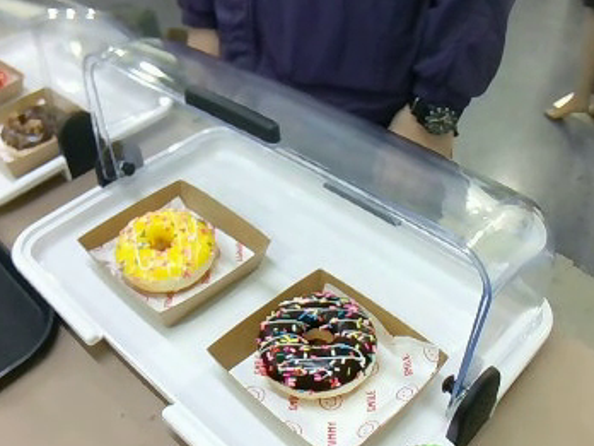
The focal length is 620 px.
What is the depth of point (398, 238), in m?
0.591
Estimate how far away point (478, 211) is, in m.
0.371
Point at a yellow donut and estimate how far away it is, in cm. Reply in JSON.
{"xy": [164, 252], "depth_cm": 56.0}
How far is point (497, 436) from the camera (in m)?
0.445
